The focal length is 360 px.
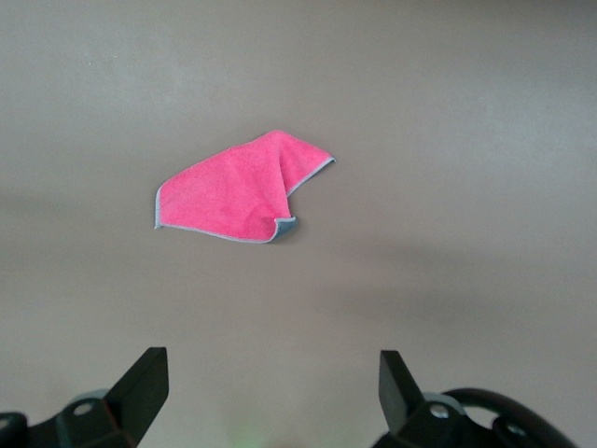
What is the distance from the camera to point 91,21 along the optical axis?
0.513 meters

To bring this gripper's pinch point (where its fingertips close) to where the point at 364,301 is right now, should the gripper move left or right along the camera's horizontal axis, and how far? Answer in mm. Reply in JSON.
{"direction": "right", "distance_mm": 116}

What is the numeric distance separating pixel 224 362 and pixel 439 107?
54.3 cm

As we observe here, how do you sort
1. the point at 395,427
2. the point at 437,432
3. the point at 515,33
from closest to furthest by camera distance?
the point at 437,432 → the point at 395,427 → the point at 515,33

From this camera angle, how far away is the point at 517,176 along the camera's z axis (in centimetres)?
56.2

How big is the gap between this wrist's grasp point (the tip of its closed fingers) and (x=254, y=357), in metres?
0.492

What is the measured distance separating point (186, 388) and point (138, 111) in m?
0.470

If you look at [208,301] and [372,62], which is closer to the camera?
[372,62]

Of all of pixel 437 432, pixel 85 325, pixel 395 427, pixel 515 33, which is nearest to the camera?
pixel 437 432

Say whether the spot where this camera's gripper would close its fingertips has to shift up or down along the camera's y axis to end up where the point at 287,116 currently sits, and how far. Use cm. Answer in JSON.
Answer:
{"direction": "up", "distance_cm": 22.4}

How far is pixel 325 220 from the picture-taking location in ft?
1.882

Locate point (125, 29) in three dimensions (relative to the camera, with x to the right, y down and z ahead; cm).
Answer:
(-25.2, -28.2, 51.5)

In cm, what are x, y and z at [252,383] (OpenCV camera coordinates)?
(-8.5, 27.7, 63.1)

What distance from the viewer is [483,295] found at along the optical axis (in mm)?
601

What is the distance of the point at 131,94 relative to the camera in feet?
1.747

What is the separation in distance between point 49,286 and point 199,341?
26.2cm

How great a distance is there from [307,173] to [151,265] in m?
0.294

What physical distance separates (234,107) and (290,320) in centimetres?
35.2

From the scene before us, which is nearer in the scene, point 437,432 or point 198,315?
point 437,432

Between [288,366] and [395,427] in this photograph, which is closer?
[395,427]

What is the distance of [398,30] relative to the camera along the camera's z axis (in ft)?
1.698

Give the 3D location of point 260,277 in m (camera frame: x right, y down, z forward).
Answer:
(-0.066, 0.085, 0.592)

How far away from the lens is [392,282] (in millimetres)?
595

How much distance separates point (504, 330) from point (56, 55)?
32.70 inches

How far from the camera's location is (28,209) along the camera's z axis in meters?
0.566

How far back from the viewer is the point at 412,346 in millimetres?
619

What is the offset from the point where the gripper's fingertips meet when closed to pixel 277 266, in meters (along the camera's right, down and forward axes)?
(-0.027, 0.007, 0.425)
